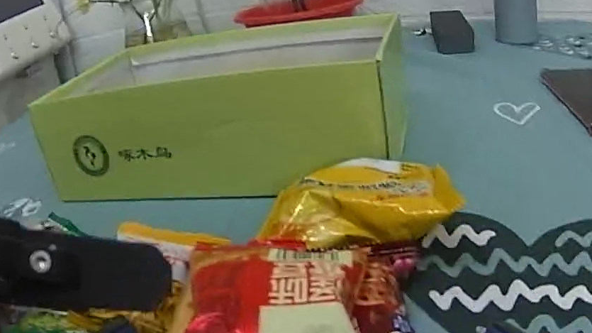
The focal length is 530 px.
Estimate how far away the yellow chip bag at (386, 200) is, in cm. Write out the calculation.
Physical span ~ 10.6 cm
Edges: (270, 210), (462, 195)
Apparent span = sqrt((462 - 270)**2 + (210 - 195)**2) = 193 px
Depth = focal length * physical span / apparent span = 530 * 10.6 / 193 = 29.1 cm
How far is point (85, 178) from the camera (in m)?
0.40
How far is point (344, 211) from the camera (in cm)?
27.6
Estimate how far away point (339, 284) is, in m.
0.20
